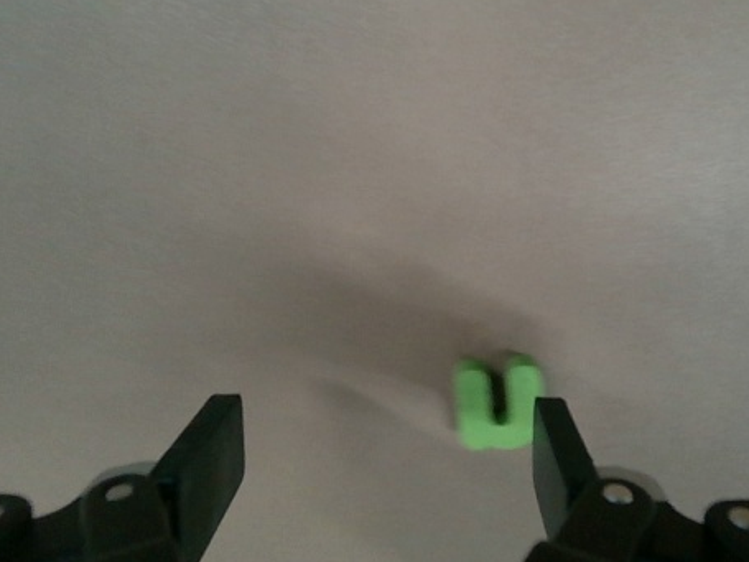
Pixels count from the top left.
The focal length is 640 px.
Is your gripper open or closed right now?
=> My gripper is open.
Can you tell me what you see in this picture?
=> I see a small green U-shaped piece on a plain greyish-beige surface, next to the right one of two black gripper fingers.
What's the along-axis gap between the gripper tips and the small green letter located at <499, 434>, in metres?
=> 0.012
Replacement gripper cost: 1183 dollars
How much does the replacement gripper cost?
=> The replacement gripper costs 1183 dollars.
